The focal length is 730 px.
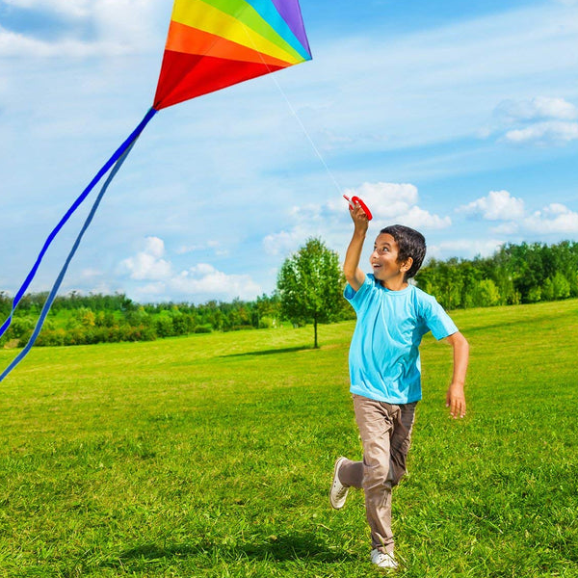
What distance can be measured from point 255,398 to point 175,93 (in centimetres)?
1253

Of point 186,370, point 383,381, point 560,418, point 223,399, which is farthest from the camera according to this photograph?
point 186,370

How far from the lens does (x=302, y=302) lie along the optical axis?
157ft

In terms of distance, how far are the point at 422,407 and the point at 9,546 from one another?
9.05 metres

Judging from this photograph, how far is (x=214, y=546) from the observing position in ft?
18.1

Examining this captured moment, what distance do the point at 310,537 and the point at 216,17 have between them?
4.18m

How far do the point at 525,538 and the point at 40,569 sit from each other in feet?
11.6

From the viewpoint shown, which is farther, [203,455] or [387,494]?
[203,455]

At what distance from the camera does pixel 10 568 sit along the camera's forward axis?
5.42 m

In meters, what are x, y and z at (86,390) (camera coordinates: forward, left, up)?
(23.87, 6.53, -3.27)

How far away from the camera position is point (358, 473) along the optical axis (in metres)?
5.46

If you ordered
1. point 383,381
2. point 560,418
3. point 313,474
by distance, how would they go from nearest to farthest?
1. point 383,381
2. point 313,474
3. point 560,418

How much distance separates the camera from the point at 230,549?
546 cm

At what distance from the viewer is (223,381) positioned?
24530mm

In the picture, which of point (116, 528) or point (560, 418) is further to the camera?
point (560, 418)

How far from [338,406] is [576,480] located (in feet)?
24.3

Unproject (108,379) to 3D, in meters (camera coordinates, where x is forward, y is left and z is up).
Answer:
(29.84, 7.29, -3.63)

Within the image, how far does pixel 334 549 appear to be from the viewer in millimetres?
5345

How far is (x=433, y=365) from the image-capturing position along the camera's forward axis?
97.7 ft

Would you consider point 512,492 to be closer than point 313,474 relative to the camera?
Yes

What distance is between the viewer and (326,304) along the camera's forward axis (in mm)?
48160

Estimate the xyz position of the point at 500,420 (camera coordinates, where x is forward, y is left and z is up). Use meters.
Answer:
(11.29, -3.30, -2.05)

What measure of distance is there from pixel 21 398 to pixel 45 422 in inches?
317
